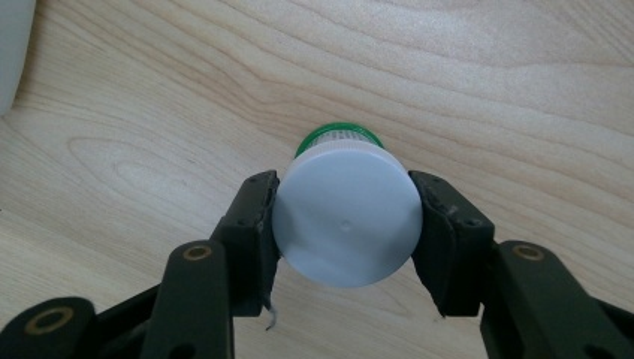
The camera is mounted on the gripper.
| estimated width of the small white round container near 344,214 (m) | 0.036 |
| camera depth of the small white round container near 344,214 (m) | 0.074 |
